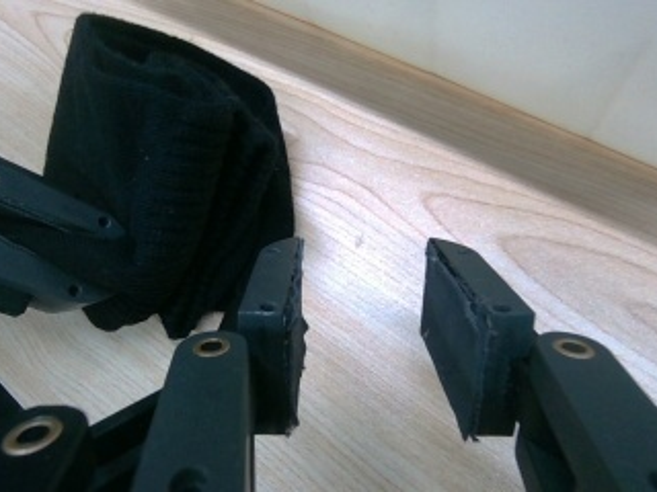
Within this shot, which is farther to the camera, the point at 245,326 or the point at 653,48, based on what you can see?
the point at 653,48

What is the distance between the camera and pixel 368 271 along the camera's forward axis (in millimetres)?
144

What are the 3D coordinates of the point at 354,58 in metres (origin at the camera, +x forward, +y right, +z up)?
(0.178, 0.010, 0.075)

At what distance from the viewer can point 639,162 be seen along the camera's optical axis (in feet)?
0.466

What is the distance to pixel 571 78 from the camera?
12.8 centimetres

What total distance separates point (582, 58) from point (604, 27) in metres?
0.011

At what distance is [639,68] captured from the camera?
0.371ft

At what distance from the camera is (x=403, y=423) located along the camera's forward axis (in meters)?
0.125

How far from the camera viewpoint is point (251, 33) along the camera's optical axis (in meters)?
0.194

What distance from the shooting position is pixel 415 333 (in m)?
0.134

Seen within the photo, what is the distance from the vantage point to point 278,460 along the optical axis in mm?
126

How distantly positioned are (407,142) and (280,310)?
107 mm

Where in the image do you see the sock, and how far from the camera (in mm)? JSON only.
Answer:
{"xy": [169, 175], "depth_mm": 117}

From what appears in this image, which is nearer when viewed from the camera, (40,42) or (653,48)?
(653,48)

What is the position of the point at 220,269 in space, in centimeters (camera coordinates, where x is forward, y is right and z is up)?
(13.9, -3.4, -0.7)

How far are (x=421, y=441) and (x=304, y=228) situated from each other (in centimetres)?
7.6

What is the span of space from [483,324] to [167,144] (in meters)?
0.089

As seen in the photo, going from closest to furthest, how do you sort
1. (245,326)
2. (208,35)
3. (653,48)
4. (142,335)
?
(245,326)
(653,48)
(142,335)
(208,35)
